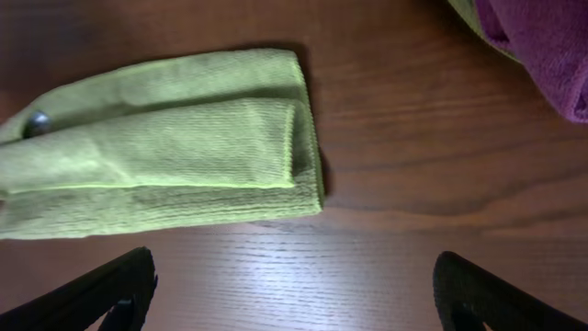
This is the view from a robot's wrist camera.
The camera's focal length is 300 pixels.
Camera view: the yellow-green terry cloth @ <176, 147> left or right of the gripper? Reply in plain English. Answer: From what I can see, left.
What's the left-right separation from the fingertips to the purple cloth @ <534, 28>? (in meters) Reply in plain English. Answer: For the purple cloth @ <534, 28>: 0.100 meters right.
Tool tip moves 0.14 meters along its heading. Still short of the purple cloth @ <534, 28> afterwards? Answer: Nope
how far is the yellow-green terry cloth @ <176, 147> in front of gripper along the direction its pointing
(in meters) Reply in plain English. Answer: 0.130 meters in the pointing direction.
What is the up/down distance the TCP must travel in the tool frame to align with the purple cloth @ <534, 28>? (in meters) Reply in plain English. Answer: Estimate: 0.072 meters up.
